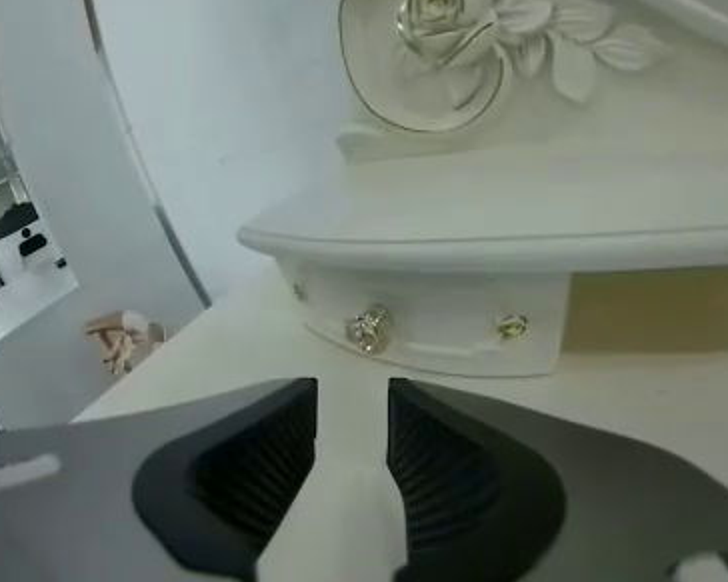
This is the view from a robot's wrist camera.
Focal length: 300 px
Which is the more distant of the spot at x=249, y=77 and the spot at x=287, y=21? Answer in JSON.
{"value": "spot at x=249, y=77"}
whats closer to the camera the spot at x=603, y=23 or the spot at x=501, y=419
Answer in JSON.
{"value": "spot at x=501, y=419"}
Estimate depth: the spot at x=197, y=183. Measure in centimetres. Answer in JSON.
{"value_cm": 52}
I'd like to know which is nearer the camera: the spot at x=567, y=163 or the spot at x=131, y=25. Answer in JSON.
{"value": "spot at x=567, y=163"}
